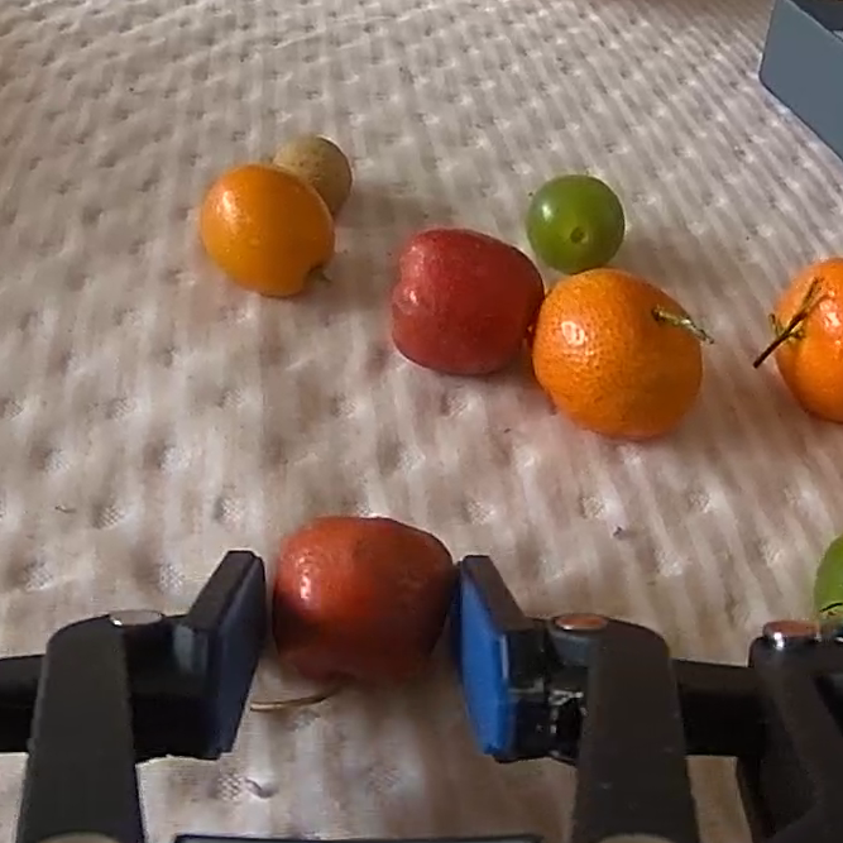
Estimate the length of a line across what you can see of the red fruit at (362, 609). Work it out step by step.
True span: about 2.8 cm
Opposite edges: (358, 686), (368, 517)
Apparent span = sqrt((368 - 358)^2 + (686 - 517)^2) = 169 px
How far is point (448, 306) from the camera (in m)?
0.20
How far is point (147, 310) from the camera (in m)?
0.23
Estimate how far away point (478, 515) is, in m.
0.19
